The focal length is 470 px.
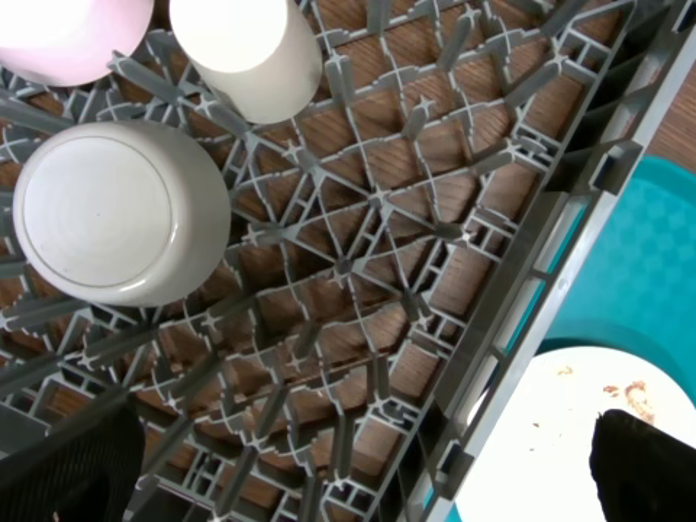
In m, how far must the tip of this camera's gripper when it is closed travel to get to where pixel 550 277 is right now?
0.191

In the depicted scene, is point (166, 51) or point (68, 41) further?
point (166, 51)

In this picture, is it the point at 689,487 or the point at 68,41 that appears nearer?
the point at 689,487

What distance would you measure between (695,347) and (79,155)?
1.419 ft

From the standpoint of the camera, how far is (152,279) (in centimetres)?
26.6

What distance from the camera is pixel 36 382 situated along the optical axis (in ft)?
1.076

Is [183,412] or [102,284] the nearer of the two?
[102,284]

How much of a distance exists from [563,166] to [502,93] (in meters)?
0.067

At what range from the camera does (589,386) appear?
34.1 cm

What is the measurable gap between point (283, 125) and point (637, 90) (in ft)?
0.727

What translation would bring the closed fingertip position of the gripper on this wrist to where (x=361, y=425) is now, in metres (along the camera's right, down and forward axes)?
(0.007, 0.089, 0.255)

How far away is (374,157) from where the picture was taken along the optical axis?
337 mm

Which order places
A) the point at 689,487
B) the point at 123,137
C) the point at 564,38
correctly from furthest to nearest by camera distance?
the point at 564,38, the point at 123,137, the point at 689,487

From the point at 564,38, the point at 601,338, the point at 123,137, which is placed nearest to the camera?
the point at 123,137

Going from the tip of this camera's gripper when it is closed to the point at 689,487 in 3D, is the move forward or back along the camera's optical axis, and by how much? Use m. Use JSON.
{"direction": "back", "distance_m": 0.029}

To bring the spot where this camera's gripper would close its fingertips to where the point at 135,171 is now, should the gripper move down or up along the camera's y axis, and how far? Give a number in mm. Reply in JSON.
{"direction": "up", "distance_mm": 81}

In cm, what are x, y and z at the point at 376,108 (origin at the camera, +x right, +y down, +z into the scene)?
(2.0, -10.9, 33.5)

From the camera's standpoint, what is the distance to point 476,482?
13.73 inches

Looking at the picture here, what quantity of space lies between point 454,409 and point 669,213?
0.713 feet

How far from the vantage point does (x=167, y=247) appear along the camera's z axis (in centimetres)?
26.0

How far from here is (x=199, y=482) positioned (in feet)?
1.169

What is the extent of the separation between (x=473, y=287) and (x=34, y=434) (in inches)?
13.10

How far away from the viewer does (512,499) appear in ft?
1.149

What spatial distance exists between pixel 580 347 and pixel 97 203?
0.327 metres

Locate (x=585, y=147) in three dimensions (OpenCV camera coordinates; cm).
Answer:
(15.7, -7.5, 30.3)

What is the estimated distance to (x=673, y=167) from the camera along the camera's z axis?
1.051 ft

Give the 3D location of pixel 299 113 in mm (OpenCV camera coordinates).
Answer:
(-33, -102, 327)
